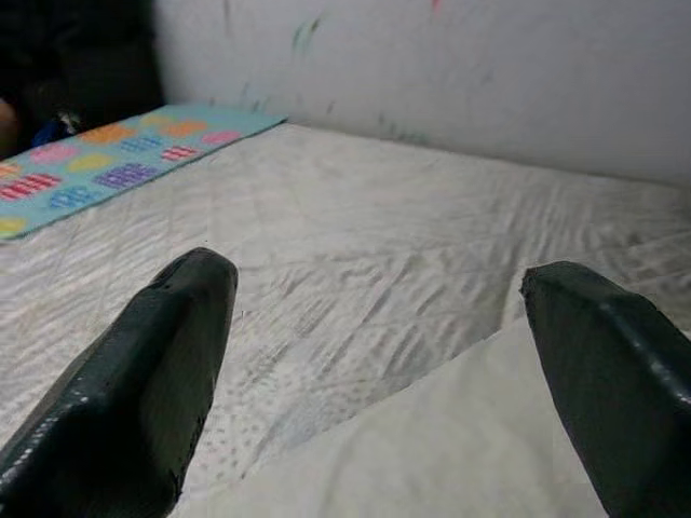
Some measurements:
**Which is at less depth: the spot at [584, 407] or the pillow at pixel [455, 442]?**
spot at [584, 407]

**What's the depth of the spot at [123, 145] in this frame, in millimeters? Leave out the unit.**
1291

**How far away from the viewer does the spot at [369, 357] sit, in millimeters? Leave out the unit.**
593

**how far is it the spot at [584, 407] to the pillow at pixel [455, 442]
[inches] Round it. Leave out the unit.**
11

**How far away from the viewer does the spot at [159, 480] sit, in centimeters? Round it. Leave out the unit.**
6

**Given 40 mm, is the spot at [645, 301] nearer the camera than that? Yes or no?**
No

